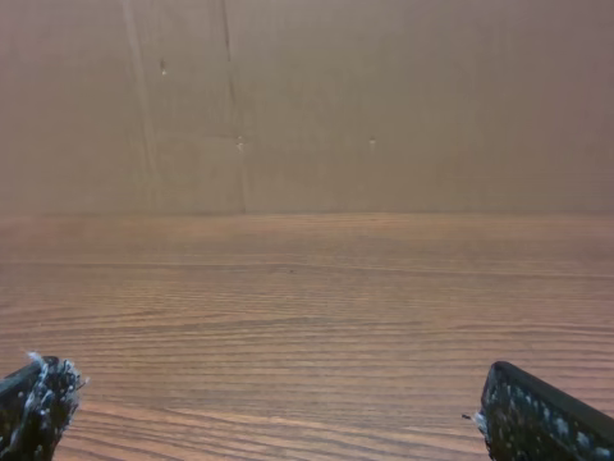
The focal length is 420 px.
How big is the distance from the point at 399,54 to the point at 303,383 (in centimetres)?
42.5

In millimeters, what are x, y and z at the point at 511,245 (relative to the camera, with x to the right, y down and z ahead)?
(252, 18, 528)

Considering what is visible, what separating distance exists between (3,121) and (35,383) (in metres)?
0.73

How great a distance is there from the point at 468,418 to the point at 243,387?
0.562 feet

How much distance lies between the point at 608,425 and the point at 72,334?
0.44m

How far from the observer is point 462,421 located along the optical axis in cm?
30.2

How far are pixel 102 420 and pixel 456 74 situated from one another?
1.793ft

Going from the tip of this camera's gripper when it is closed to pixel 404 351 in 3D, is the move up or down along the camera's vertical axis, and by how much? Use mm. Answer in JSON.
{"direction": "down", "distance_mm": 71}

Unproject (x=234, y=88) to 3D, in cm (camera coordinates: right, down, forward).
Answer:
(-10.2, -19.9, 57.9)

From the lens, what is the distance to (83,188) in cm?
66.9

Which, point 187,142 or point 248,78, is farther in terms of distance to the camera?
point 187,142

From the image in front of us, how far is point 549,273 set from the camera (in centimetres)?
46.9

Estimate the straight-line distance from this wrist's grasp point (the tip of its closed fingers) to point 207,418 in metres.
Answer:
0.25

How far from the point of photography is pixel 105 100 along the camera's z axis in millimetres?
603

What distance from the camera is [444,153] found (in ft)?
1.94

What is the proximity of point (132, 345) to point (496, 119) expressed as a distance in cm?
52.3

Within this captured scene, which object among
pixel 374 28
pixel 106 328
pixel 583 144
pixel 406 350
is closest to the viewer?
pixel 406 350

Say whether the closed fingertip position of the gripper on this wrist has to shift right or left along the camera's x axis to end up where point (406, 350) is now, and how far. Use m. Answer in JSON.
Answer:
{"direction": "right", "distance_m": 0.092}

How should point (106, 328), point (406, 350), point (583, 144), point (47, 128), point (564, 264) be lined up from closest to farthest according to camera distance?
1. point (406, 350)
2. point (106, 328)
3. point (564, 264)
4. point (583, 144)
5. point (47, 128)

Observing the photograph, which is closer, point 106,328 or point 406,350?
point 406,350

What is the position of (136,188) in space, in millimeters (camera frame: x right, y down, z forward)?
(-279, -68, 661)

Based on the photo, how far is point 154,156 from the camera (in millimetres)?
634

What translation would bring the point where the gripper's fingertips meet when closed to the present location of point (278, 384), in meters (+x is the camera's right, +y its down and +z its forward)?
(-0.018, 0.091, 0.242)

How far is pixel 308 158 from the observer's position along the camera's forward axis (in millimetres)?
612

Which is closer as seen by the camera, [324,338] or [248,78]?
[324,338]

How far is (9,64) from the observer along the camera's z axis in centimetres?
59.2

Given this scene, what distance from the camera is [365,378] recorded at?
34.2 centimetres
